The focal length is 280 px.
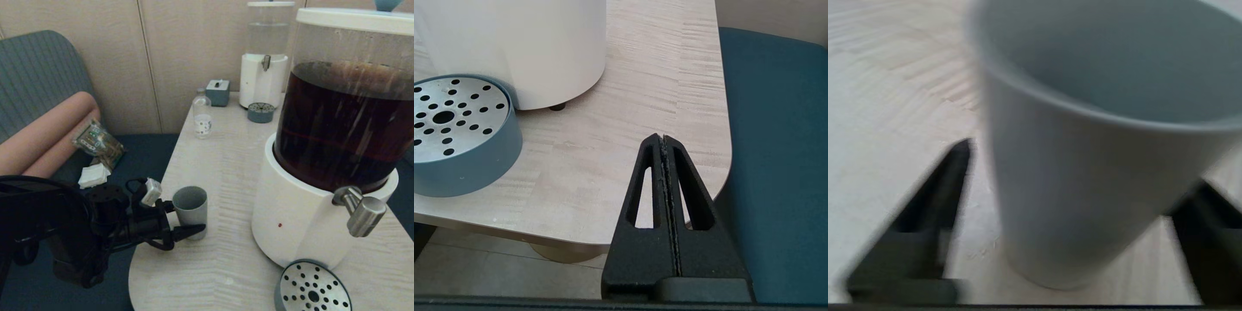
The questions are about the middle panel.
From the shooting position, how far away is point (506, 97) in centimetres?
28.0

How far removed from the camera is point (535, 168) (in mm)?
282

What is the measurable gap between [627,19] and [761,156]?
40.2 centimetres

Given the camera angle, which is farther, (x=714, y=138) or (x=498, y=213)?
(x=714, y=138)

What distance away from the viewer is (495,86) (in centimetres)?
28.7

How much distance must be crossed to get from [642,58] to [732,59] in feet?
1.868

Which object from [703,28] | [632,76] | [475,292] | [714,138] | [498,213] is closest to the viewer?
[498,213]

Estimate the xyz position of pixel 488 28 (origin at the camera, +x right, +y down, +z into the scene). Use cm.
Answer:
(-11.4, -10.9, 24.2)

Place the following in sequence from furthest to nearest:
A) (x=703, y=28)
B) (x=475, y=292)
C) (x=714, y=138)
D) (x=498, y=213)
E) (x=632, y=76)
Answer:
(x=475, y=292), (x=703, y=28), (x=632, y=76), (x=714, y=138), (x=498, y=213)

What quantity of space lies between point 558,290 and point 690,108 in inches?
31.93

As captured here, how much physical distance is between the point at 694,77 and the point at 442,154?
31.5cm

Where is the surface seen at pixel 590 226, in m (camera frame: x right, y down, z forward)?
(-0.026, 0.062, 0.244)

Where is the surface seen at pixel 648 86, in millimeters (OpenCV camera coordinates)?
(38, -93, 374)

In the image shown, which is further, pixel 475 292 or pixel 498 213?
pixel 475 292

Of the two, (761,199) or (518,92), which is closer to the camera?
(518,92)

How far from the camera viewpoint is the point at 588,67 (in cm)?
32.7

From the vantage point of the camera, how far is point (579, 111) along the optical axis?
33.9 cm

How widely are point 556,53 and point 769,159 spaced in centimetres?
51.4

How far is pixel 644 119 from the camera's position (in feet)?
1.089

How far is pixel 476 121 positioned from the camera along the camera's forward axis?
25.6 cm

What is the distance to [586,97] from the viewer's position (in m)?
0.355

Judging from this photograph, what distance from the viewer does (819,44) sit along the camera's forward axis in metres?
0.947

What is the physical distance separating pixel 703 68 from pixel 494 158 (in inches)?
12.17
